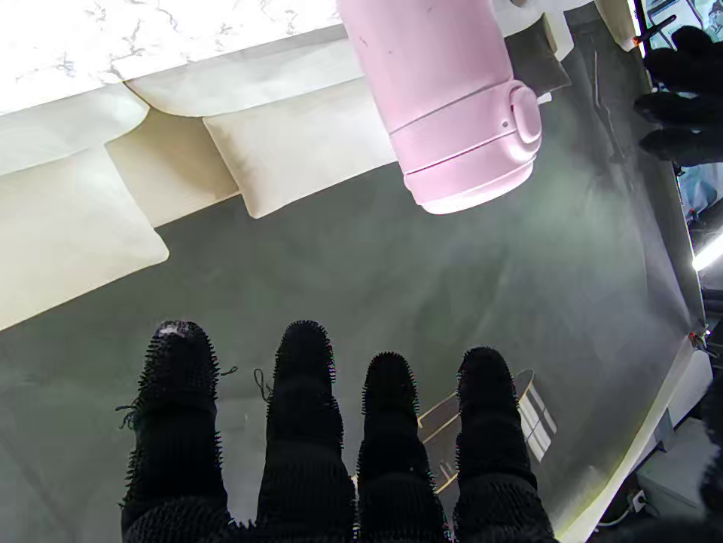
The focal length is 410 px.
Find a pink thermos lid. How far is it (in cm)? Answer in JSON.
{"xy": [459, 111], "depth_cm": 17.8}
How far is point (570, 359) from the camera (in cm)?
95.4
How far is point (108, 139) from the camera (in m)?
0.484
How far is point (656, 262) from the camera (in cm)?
123.2
